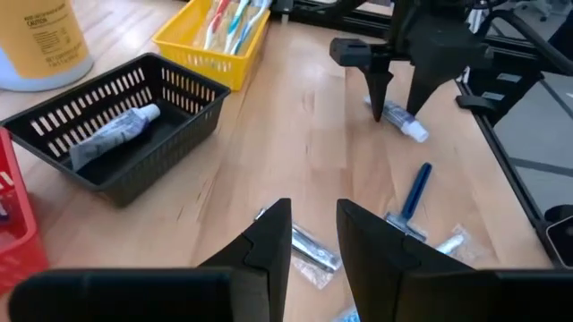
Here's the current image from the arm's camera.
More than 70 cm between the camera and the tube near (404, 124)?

no

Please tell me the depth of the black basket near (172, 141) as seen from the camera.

24.7 cm

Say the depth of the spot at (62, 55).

31.9 cm

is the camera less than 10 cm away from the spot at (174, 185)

no

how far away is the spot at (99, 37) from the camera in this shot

42.1 cm

